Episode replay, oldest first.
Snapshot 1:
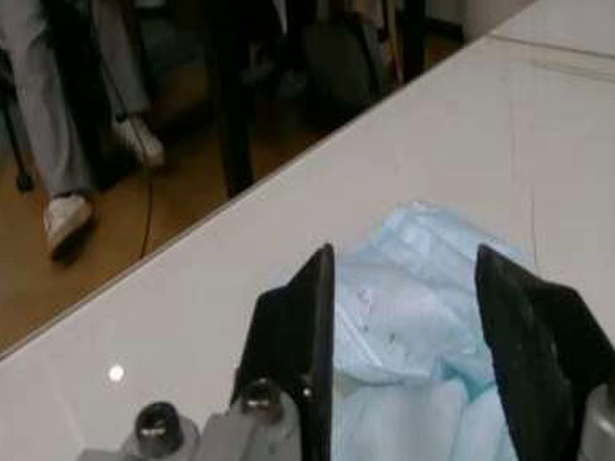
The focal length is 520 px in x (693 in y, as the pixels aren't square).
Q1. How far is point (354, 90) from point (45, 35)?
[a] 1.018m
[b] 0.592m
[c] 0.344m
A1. [a] 1.018m

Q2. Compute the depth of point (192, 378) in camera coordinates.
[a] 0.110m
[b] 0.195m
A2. [b] 0.195m

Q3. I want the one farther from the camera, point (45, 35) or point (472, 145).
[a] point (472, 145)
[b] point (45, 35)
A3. [b] point (45, 35)

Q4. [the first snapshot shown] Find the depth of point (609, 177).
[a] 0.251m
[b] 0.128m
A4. [a] 0.251m

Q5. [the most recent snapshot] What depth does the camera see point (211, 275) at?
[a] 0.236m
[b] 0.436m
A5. [a] 0.236m

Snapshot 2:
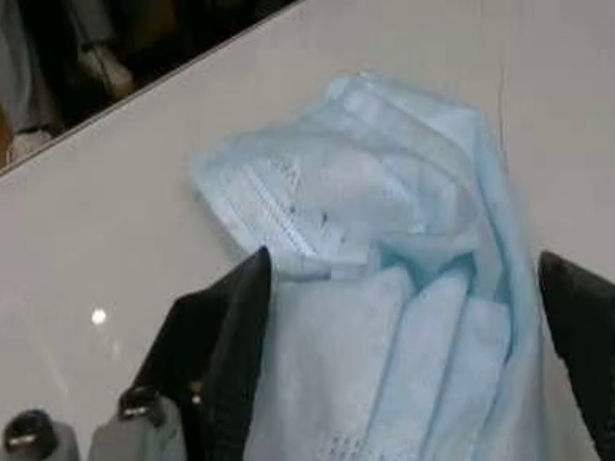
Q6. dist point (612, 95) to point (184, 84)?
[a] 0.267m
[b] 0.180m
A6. [b] 0.180m

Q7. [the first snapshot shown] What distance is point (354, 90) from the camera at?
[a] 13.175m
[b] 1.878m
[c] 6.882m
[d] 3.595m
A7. [b] 1.878m

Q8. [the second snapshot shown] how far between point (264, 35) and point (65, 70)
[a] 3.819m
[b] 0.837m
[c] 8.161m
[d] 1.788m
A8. [d] 1.788m

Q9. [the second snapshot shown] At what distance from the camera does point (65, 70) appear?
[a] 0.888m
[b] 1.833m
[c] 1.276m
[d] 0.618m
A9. [b] 1.833m

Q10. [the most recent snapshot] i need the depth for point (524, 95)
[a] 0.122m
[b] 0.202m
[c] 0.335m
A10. [b] 0.202m

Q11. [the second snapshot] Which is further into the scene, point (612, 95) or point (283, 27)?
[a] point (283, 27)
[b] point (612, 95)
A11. [a] point (283, 27)

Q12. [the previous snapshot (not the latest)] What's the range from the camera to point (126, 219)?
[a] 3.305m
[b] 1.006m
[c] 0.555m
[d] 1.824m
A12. [d] 1.824m

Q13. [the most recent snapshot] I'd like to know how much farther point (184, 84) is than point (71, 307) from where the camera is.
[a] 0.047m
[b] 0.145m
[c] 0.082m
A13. [c] 0.082m

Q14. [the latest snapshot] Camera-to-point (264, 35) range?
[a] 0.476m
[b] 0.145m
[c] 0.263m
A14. [c] 0.263m

